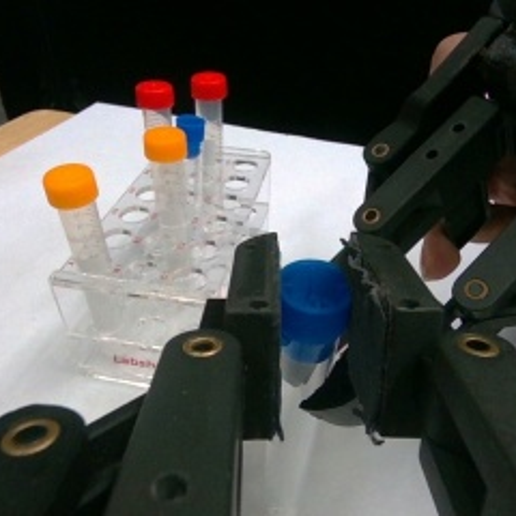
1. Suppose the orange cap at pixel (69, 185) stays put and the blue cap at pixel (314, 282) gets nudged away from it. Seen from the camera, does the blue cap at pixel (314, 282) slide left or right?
Right.
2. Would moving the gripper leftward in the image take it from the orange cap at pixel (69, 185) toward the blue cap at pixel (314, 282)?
No.
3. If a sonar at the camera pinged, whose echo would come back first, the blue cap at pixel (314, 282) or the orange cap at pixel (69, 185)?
The blue cap.
